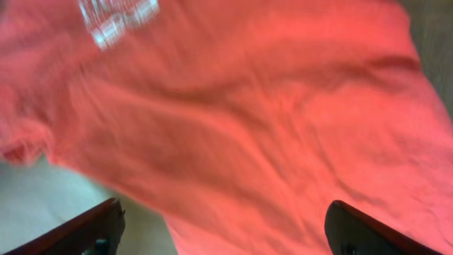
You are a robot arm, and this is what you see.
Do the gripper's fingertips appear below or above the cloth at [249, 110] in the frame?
below
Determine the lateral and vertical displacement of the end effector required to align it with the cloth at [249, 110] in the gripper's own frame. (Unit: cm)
right 2.9 cm; down 2.7 cm
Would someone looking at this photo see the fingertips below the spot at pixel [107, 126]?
yes
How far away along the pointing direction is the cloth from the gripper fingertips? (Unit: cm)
19.3 cm
